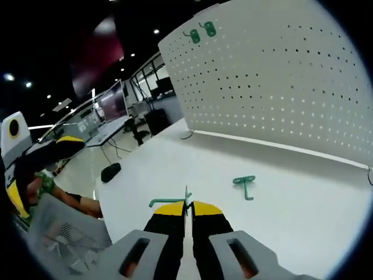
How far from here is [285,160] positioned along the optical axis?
0.695 ft

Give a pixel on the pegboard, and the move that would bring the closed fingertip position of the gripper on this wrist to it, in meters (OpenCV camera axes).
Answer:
(280, 70), offset (0.169, -0.201, 0.031)

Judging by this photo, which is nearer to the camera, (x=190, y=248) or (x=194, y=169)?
(x=190, y=248)

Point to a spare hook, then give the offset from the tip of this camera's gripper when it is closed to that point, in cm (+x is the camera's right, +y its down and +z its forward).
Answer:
[245, 183], offset (9.4, 1.9, 7.7)

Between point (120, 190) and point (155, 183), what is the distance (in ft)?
0.41

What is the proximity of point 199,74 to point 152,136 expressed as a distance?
2713mm

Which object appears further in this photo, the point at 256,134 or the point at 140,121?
the point at 140,121

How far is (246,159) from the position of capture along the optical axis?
26.4 centimetres

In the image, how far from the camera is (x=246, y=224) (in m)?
0.14

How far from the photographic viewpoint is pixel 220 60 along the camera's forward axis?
0.781 ft

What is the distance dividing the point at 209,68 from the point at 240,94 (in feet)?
0.34

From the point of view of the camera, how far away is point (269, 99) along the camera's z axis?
0.22 meters

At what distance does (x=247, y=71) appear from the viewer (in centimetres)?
21.4

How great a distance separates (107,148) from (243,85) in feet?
14.73

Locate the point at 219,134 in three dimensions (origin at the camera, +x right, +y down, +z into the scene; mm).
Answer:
(104, -32, 401)

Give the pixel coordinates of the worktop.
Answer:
(291, 198)

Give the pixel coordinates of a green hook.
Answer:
[168, 200]

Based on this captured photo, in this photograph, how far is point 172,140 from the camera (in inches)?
18.83

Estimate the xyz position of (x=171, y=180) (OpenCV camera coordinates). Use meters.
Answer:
(-0.043, 0.089, 0.291)

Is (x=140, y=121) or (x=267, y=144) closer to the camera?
(x=267, y=144)

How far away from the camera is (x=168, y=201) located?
0.23 meters
